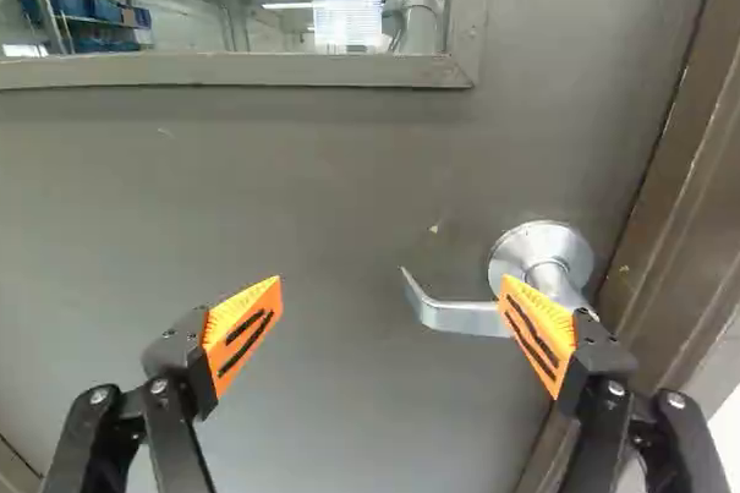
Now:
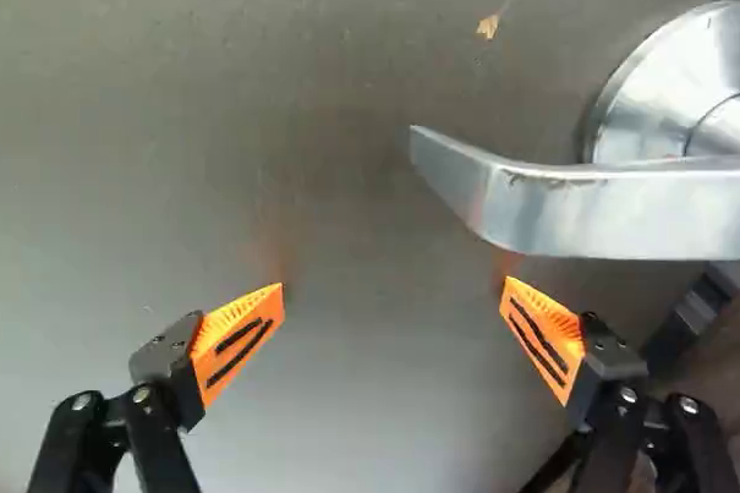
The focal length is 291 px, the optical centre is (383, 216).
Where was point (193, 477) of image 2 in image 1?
on the gripper
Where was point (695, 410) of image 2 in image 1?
on the gripper
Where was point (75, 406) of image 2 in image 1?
on the gripper
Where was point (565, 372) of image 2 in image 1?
moved
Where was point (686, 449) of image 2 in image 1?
on the gripper
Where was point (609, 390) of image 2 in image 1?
on the gripper
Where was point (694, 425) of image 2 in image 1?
on the gripper
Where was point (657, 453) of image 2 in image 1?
on the gripper
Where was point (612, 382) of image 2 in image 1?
on the gripper
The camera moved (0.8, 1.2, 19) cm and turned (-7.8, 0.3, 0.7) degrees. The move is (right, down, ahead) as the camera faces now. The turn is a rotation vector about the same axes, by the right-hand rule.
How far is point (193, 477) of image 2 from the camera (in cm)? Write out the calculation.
Match in image 1: it moves with the camera, so can't triangulate
Depth ≈ 7.6 cm
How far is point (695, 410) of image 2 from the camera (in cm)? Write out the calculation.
Match in image 1: it moves with the camera, so can't triangulate
Depth ≈ 9.2 cm
